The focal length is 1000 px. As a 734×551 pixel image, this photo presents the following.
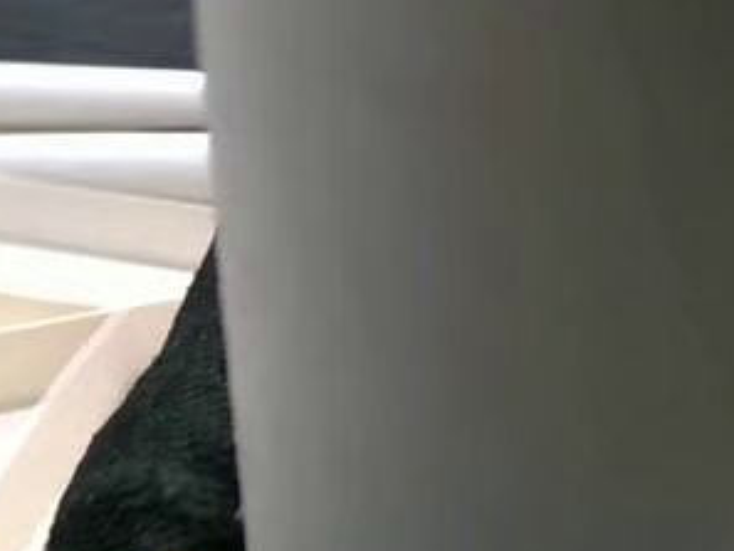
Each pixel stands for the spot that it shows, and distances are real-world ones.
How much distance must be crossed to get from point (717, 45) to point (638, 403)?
1.9 cm

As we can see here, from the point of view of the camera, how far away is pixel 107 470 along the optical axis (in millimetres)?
67

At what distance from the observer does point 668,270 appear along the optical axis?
0.047 meters

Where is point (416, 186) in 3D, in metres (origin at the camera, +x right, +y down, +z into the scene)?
(0.002, -0.004, 0.049)

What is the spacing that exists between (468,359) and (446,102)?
0.014m

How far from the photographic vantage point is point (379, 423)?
0.058 m

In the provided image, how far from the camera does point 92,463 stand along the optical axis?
2.71 inches

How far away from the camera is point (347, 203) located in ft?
0.170

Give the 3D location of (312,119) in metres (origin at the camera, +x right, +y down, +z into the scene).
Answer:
(-0.003, -0.008, 0.051)

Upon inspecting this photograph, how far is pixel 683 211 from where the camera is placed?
0.045m

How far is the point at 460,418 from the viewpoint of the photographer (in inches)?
2.17

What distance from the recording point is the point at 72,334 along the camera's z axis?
0.274 m

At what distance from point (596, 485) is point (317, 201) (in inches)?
0.84

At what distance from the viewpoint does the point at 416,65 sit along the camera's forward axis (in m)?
0.045

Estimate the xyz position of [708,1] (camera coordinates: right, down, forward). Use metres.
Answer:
(0.014, -0.011, 0.039)
